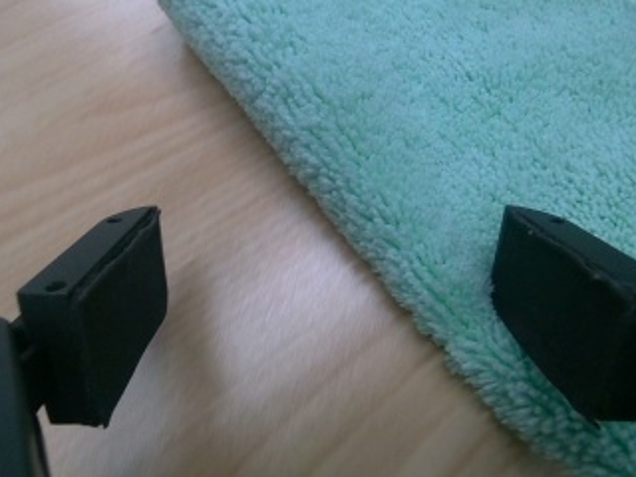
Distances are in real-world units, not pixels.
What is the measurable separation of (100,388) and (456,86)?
0.110m

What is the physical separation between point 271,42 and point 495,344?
0.091 m

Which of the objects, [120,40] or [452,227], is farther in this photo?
[120,40]

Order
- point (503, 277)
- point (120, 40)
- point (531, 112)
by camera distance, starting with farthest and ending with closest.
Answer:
point (120, 40) → point (531, 112) → point (503, 277)

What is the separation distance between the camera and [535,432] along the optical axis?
3.29 inches

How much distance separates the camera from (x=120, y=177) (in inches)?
4.81

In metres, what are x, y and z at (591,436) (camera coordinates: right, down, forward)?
(0.050, 0.037, 0.081)

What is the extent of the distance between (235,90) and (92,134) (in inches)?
1.93

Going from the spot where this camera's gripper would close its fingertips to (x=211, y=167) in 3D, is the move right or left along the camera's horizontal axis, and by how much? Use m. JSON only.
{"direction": "left", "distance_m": 0.036}

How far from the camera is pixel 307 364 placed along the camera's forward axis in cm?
10.1

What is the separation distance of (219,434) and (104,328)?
4.2 centimetres

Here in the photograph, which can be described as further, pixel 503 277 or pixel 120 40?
pixel 120 40

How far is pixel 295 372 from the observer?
0.330ft

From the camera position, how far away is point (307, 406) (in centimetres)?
9.8

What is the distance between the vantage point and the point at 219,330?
105 mm

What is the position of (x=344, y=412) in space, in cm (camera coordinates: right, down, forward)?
(0.6, 3.9, 9.7)

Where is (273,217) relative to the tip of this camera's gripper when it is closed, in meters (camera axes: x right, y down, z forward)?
(-0.018, -0.008, 0.005)

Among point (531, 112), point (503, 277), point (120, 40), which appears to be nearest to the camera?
point (503, 277)

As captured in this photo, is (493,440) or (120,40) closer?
(493,440)

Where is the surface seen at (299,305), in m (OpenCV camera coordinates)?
(-0.005, 0.016, 0.107)

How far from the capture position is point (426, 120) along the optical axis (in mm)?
110

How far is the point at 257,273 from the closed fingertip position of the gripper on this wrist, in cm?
2.2

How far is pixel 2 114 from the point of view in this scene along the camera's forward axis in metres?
0.132

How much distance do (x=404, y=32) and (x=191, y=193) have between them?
7.6 cm

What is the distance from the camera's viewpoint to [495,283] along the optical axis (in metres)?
0.092

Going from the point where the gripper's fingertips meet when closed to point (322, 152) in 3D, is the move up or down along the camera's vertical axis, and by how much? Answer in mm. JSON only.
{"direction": "up", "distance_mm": 23}

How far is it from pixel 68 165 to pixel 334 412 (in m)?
0.102
